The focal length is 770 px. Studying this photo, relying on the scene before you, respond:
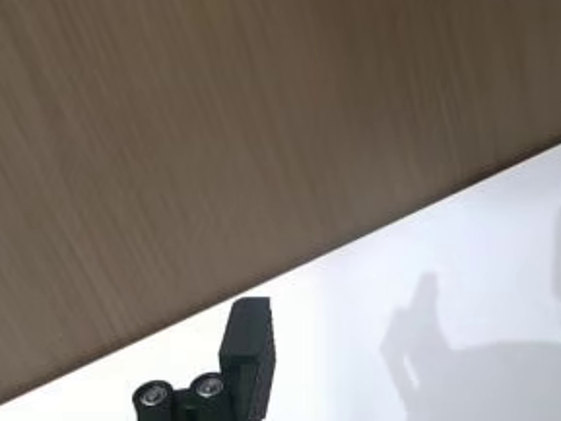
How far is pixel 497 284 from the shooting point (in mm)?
358

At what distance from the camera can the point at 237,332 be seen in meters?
0.168

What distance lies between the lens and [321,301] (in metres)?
0.392

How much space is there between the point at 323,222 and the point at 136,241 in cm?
9.6

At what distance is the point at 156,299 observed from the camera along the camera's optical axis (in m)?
0.399

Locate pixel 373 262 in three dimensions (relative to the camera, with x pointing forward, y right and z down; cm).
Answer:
(40.3, 5.0, 2.7)

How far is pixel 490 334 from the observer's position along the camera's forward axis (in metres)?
0.336

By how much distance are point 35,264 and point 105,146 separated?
66mm

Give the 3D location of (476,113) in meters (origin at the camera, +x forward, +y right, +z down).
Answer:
(0.414, 0.109, -0.054)

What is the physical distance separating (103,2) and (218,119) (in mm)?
73

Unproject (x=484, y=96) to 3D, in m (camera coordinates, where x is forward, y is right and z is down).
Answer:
(0.410, 0.113, -0.063)

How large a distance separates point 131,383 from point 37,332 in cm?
5.3

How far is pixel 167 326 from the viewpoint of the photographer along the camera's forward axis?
408 millimetres

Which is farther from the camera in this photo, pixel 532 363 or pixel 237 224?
pixel 237 224

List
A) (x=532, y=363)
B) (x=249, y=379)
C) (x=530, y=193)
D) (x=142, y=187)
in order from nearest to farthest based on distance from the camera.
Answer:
1. (x=249, y=379)
2. (x=532, y=363)
3. (x=142, y=187)
4. (x=530, y=193)

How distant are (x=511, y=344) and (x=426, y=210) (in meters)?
0.116

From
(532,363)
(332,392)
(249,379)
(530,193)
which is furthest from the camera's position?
(530,193)

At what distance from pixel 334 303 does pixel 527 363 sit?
10.6 centimetres

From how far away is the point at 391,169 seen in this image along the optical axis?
0.411m

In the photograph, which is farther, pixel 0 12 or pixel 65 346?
pixel 65 346

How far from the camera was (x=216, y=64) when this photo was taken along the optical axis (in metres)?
0.355

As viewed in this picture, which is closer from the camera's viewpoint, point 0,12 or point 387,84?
point 0,12

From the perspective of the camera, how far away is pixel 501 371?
317mm
